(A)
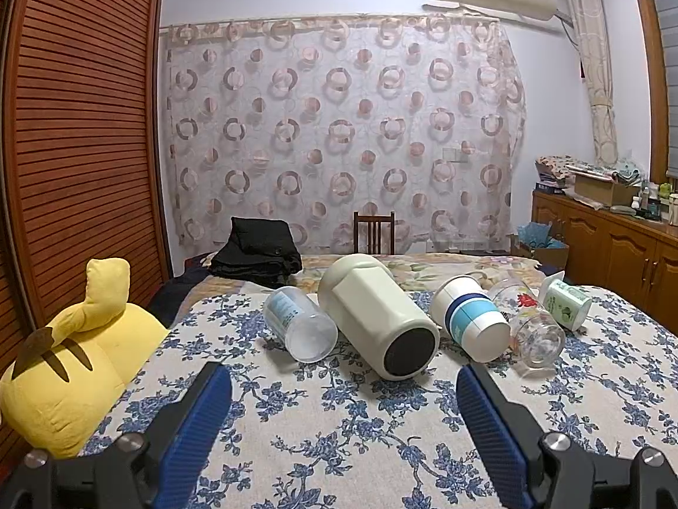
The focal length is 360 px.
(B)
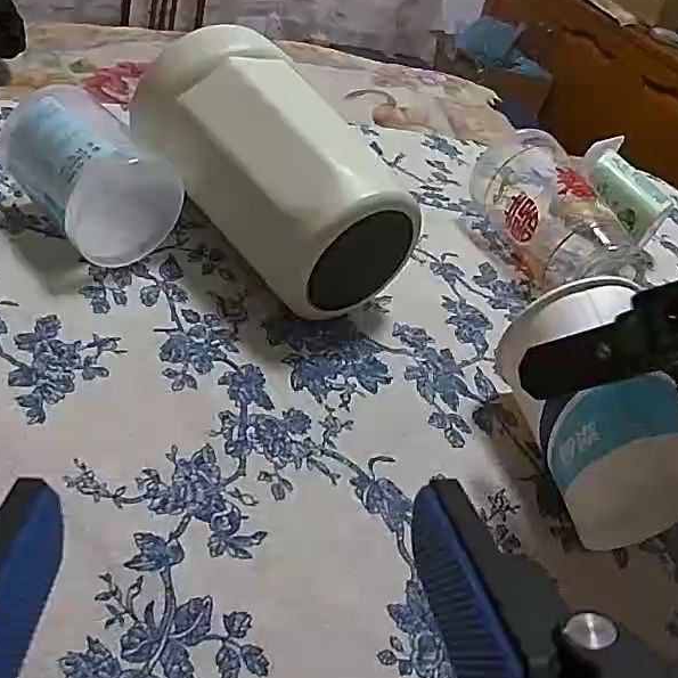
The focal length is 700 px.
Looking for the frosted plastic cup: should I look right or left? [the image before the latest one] right
